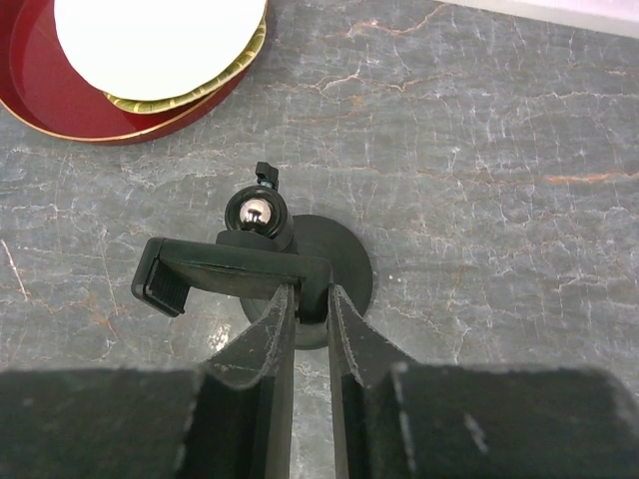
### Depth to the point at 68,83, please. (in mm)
405 mm

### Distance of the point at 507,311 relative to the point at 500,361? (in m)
0.040 m

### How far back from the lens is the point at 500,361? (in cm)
30.4 cm

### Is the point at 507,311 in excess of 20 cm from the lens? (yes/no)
yes

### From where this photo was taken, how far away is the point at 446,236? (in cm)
33.3 cm

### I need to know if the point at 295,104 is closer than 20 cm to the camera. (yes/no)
no

